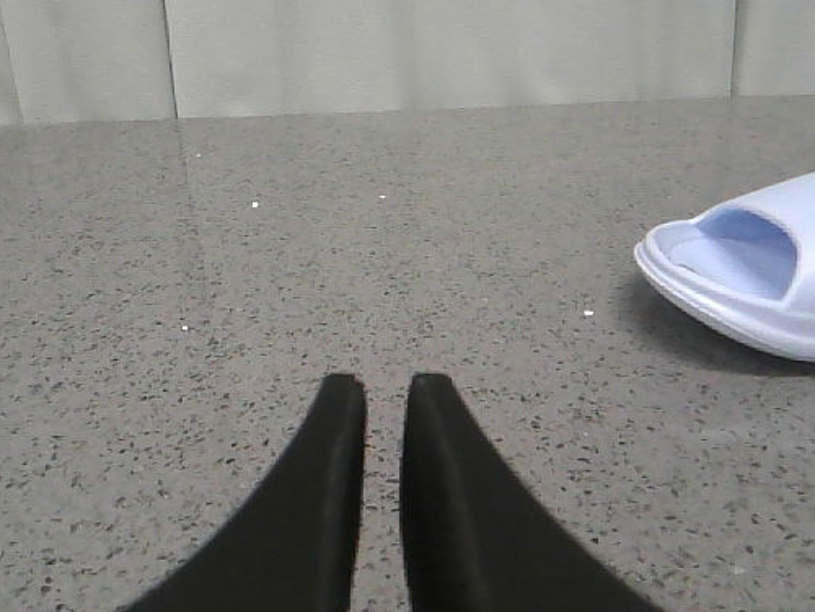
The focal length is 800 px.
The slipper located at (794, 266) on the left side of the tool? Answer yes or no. No
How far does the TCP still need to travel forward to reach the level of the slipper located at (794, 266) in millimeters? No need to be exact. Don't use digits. One hundred seventy-five millimetres
